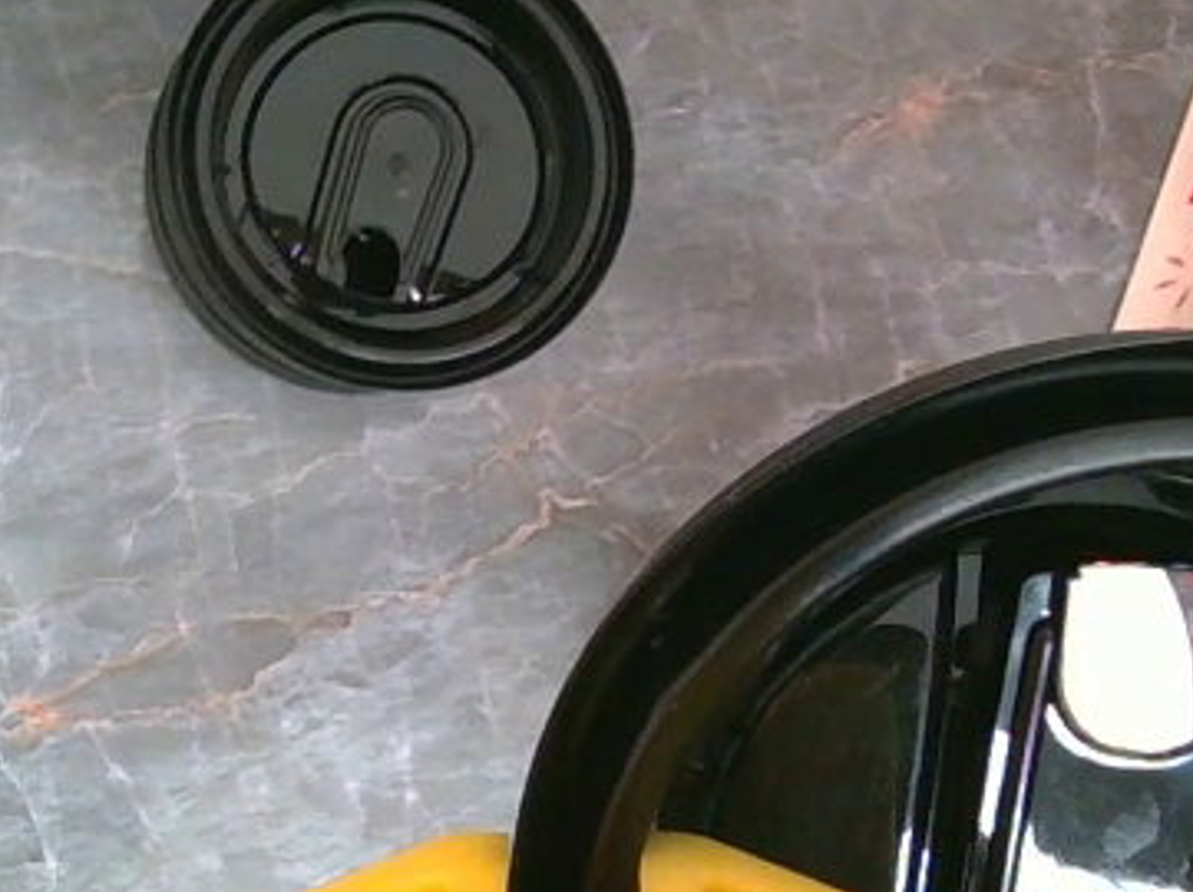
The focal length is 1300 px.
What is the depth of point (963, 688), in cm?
10.3
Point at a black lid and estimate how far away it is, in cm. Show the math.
Location: (391, 123)
Opposite edges: (150, 155), (629, 155)
Size in the image = 629 - 150 = 479 px
True size ≈ 9.1 cm
Depth = focal length × true size / size in the image = 1300 × 9.1 / 479 = 24.7 cm
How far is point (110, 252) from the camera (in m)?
0.288
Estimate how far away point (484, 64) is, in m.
0.265
